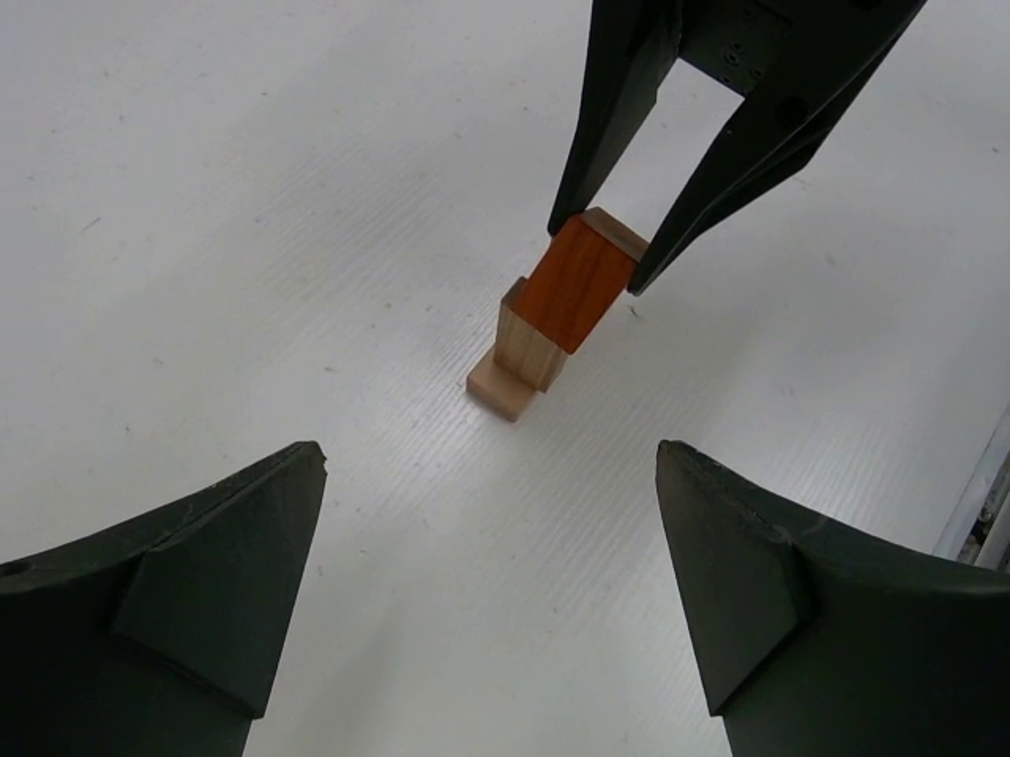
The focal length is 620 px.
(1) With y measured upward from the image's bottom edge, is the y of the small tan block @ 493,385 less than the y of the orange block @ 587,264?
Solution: yes
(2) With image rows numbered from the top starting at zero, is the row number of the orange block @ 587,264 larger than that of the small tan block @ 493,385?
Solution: no
